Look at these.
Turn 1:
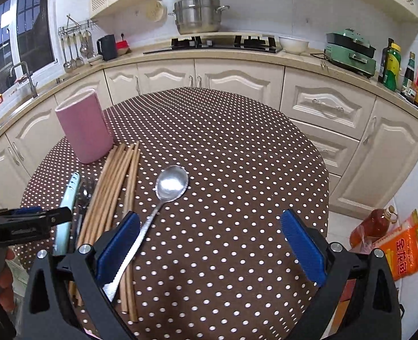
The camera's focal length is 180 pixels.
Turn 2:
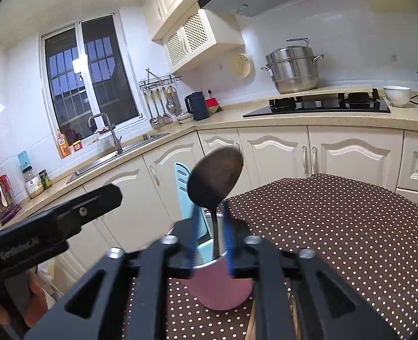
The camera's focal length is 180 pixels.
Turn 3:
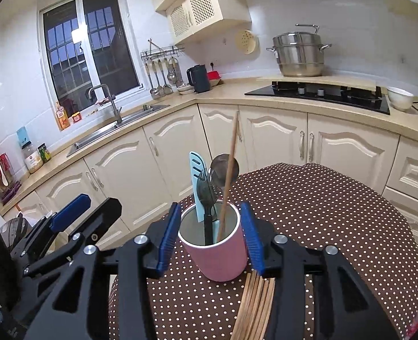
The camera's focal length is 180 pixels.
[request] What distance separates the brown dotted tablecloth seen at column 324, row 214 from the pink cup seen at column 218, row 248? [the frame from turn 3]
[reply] 22.6 cm
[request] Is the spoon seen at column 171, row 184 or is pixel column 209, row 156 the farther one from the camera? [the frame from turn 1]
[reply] Pixel column 209, row 156
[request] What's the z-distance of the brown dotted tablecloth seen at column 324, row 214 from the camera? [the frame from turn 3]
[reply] 27.3 cm
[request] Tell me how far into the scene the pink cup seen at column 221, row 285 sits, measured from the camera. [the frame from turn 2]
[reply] 14.7 cm
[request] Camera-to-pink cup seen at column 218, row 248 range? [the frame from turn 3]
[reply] 18.1 cm
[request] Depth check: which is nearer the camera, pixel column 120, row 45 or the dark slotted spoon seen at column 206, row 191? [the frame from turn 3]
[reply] The dark slotted spoon seen at column 206, row 191
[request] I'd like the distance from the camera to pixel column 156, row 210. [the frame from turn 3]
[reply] 126.5 cm
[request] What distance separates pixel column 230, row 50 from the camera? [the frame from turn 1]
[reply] 60.5 cm
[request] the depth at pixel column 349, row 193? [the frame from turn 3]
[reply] 28.7 cm
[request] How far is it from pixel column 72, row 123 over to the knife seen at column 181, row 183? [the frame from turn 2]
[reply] 162.1 cm
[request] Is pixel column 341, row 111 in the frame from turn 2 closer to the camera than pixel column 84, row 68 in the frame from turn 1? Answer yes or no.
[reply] Yes
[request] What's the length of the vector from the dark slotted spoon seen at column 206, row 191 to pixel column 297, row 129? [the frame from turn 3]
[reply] 62.0 cm
